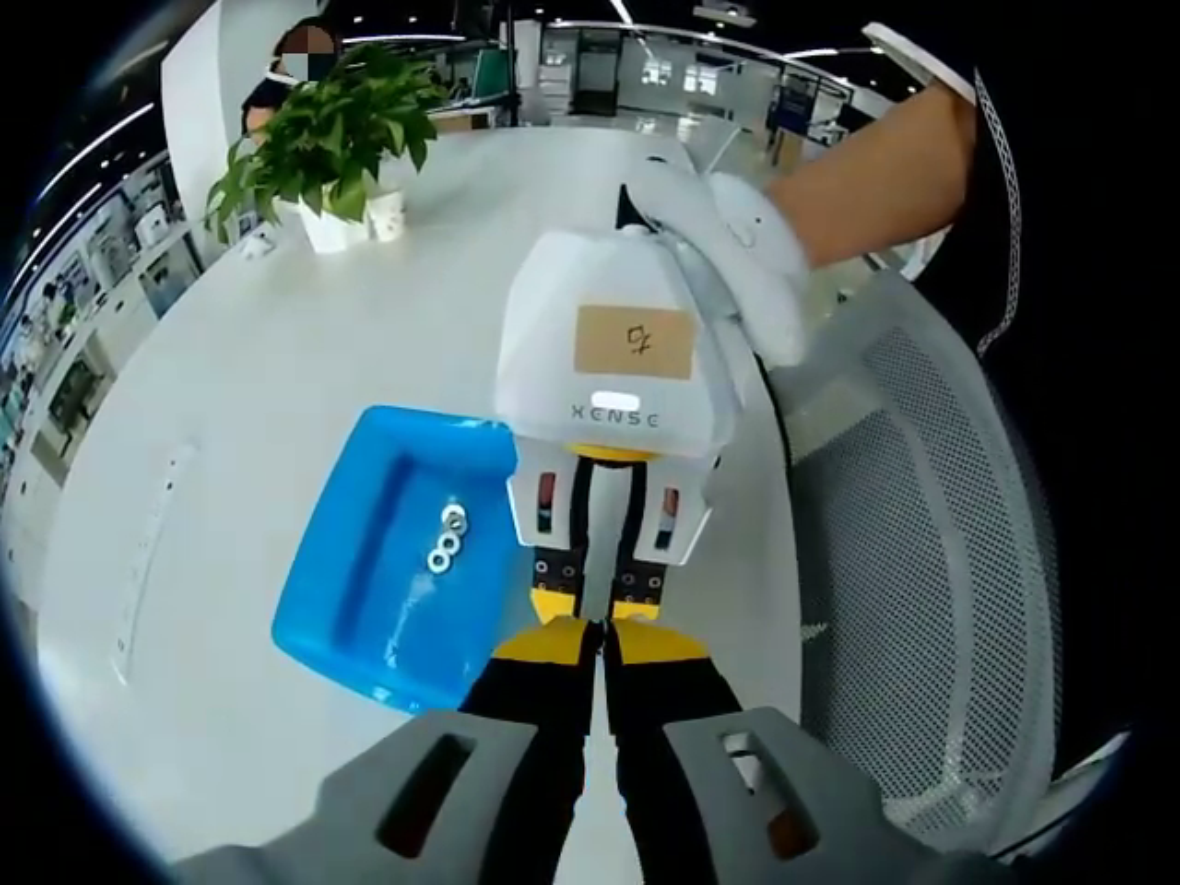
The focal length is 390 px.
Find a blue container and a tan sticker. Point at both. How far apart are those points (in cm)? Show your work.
Blue container: pixel (402, 635), depth ≈ 19.1 cm
Tan sticker: pixel (646, 342), depth ≈ 7.9 cm
Gap across the image ≈ 18.5 cm
Depth gap = 19.1 − 7.9 = 11.2 cm
Total distance = √(gap across the image² + depth gap²) = √(18.5² + 11.2²) = 21.6 cm
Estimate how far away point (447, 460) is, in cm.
25.4
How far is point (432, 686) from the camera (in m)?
0.173
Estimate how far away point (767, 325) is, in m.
0.078
